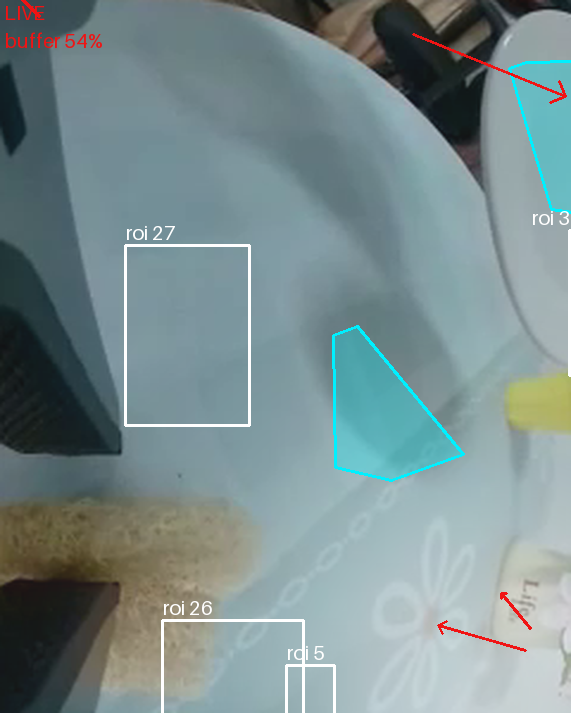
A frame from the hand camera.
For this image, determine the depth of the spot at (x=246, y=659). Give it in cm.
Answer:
11.3
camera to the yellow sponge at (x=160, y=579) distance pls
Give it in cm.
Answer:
9.6
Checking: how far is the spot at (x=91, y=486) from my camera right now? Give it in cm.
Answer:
10.2
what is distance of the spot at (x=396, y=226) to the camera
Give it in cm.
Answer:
24.7
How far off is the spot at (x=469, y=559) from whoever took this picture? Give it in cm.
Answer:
24.9
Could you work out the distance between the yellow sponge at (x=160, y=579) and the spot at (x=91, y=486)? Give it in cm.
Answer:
3.8
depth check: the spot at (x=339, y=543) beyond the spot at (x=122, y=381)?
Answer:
Yes
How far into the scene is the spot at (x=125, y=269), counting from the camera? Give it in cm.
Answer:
12.9
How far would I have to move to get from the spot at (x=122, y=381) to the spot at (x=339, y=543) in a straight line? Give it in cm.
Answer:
12.5
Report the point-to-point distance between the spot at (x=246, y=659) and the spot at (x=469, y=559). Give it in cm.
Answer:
22.8
